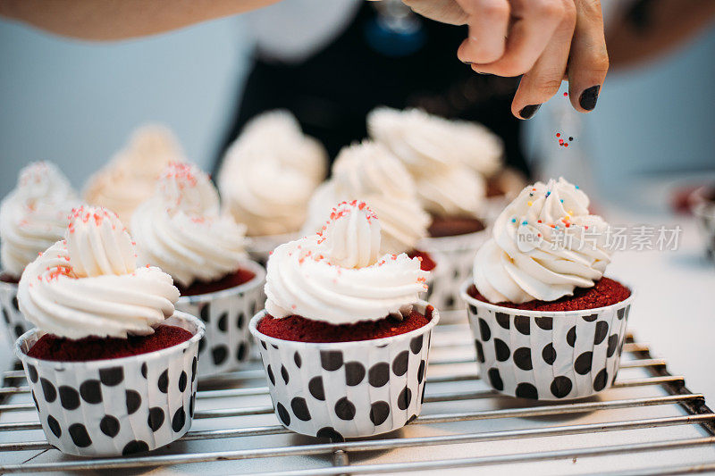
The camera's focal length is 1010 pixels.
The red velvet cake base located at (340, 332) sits 38cm from the camera.
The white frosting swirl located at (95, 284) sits 38cm from the camera.
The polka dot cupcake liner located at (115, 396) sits 37cm from the camera.
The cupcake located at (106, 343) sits 38cm from the camera.
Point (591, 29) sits 37cm from the camera.
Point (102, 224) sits 39cm from the camera.
